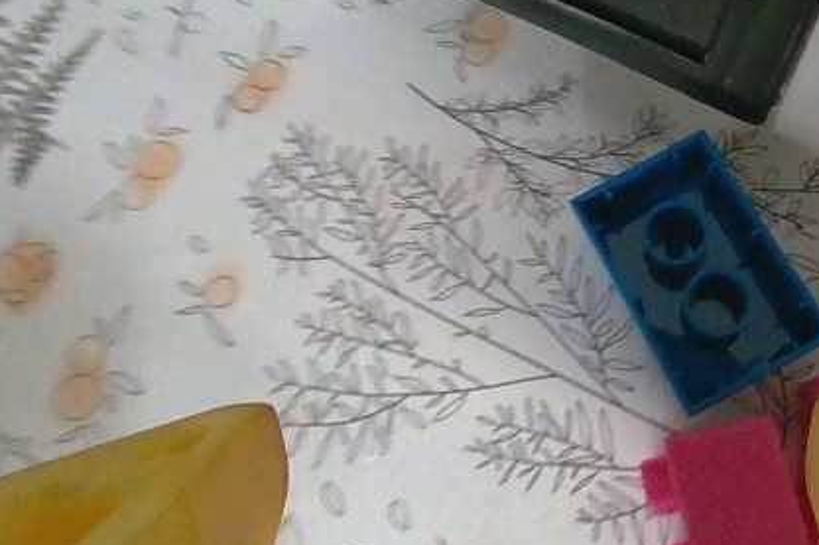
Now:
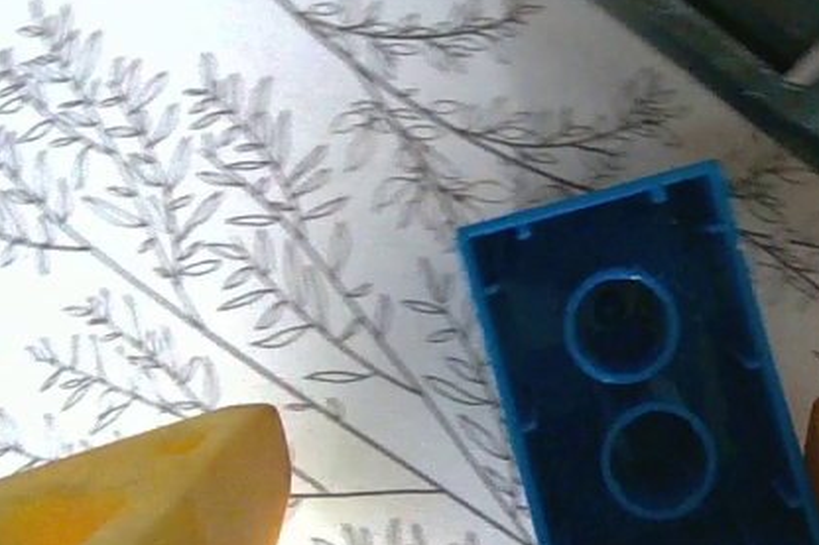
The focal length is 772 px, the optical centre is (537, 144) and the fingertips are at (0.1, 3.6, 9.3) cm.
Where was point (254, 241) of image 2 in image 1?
[425, 238]
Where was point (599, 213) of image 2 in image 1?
[646, 175]
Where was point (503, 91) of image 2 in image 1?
[563, 130]
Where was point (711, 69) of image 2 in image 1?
[669, 73]
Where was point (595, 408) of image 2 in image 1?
[668, 286]
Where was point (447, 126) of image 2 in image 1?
[533, 155]
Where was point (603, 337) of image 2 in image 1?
[665, 242]
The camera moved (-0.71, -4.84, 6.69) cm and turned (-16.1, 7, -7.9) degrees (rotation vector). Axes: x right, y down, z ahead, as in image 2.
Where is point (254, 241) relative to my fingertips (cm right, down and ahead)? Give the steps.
In image 1: (425, 238)
Lens distortion: small
With the camera's turn undone = (425, 238) rotated by (16.1, -7, 7.9) degrees = (328, -4)
Shift in y = -4 − 241 = -245 px
Pixels from centre = -4 − 144 = -148 px
Depth = (focal length × move down − pixels from centre × move ahead) / shift = (772 × (-4.84) − (-148) × 6.69) / (-245) = (-3736.48 − (-990.12)) / (-245) = -2746.36 / (-245) = 11.2 cm
Right of the camera = (x − centre x) × depth / focal length = (254 − 537) × 11.2 / 772 = -4.1 cm
Down from the camera = (y − centre y) × depth / focal length = (241 − 144) × 11.2 / 772 = 1.4 cm
From the fingertips = (right, down, depth) − fingertips = (-4.1, 1.4, 11.2) − (0.1, 3.6, 9.3) = (-4.2, -2.2, 1.9) cm
If I closed now, would that point be between the fingertips? no
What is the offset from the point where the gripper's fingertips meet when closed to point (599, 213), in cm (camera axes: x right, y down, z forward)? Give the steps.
In image 1: (646, 175)
Lens distortion: small
With the camera's turn undone = (646, 175) rotated by (16.1, -7, 7.9) degrees = (562, -36)
Shift in y = -36 − 213 = -249 px
Pixels from centre = -36 − 144 = -180 px
Depth = (focal length × move down − pixels from centre × move ahead) / shift = (772 × (-4.84) − (-180) × 6.69) / (-249) = (-3736.48 − (-1204.2)) / (-249) = -2532.28 / (-249) = 10.2 cm
Right of the camera = (x − centre x) × depth / focal length = (599 − 537) × 10.2 / 772 = 0.8 cm
Down from the camera = (y − centre y) × depth / focal length = (213 − 144) × 10.2 / 772 = 0.9 cm
From the fingertips = (right, down, depth) − fingertips = (0.8, 0.9, 10.2) − (0.1, 3.6, 9.3) = (0.7, -2.7, 0.9) cm
If I closed now, would that point be between the fingertips? no
